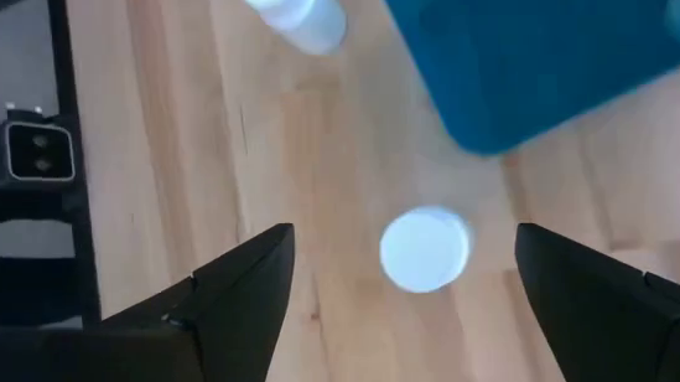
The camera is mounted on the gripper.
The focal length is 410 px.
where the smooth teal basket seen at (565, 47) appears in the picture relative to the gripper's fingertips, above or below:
above
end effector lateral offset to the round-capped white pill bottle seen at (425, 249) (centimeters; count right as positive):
1.1
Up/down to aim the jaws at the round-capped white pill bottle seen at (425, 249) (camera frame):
down
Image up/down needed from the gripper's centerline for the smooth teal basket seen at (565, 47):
up
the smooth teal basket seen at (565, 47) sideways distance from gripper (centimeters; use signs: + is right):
9.9
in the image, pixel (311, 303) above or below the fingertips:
below
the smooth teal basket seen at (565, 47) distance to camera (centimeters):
23.3
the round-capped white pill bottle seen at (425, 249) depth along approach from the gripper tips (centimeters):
6.1
